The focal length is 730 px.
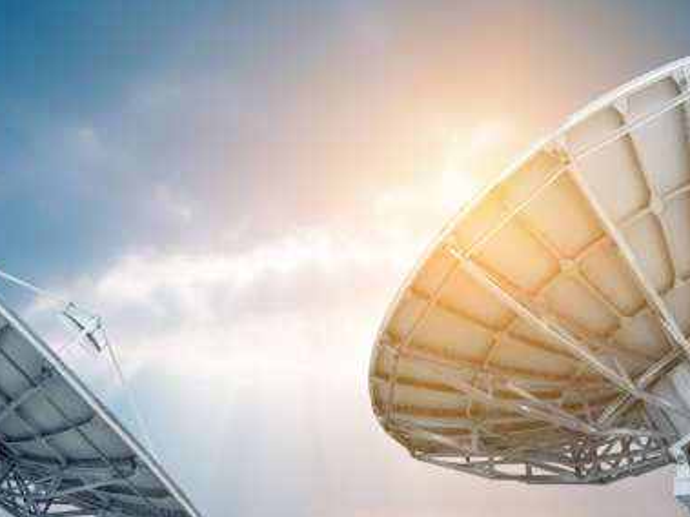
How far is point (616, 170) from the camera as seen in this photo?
48.4 ft

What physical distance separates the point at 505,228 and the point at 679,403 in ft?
23.1

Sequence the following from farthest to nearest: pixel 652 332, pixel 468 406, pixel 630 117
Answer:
pixel 468 406 → pixel 652 332 → pixel 630 117

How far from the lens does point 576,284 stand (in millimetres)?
16602

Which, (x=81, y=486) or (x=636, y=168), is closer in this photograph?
(x=636, y=168)

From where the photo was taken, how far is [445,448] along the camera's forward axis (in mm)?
22931

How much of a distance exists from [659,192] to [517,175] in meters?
3.33

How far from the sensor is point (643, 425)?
20164 mm

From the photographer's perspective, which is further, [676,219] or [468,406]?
[468,406]

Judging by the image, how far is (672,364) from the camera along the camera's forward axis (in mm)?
18314

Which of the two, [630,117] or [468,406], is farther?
[468,406]

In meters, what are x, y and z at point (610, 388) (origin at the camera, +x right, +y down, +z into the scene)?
(7.11, 3.48, 19.71)

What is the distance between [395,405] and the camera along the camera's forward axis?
2095cm

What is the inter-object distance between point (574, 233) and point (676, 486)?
6.14m

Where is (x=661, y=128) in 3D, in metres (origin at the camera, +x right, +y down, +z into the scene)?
(6.23, -2.56, 14.43)

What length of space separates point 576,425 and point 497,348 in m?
3.08

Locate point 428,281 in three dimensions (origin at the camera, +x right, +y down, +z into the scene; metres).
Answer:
(1.88, 0.51, 16.47)

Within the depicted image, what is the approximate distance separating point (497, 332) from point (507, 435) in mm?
5541

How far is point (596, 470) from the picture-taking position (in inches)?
889

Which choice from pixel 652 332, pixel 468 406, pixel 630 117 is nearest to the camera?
pixel 630 117

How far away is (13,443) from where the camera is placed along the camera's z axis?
23.3 meters

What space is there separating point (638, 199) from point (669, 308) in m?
3.63

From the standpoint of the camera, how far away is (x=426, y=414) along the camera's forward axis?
857 inches
